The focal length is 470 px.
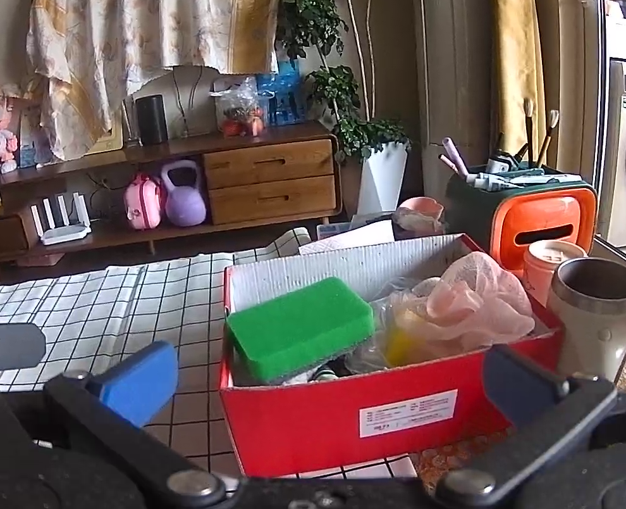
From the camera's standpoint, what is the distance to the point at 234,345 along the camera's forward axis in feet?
1.201

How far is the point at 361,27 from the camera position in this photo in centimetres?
172.0

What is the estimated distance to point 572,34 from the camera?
1.332m

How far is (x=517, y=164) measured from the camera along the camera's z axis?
0.616 meters

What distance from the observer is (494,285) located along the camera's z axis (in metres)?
0.372

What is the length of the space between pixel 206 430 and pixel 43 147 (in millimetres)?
1893

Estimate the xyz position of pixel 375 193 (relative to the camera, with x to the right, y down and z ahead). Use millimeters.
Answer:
(248, -241, 1847)

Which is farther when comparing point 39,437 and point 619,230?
point 619,230

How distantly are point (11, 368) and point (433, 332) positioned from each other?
29.8cm

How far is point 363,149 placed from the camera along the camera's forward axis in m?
1.733

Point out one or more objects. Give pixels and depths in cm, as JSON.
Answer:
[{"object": "green sponge", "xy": [302, 328], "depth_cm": 35.2}, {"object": "red box", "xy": [343, 414], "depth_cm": 32.9}]

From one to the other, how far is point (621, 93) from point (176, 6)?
1.769m

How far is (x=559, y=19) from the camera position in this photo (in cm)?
131.7

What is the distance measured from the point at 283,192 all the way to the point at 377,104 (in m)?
0.539

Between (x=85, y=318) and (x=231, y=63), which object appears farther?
(x=231, y=63)

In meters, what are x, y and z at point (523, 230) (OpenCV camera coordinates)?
(0.262, -0.029, 0.546)

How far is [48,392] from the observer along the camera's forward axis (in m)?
0.087
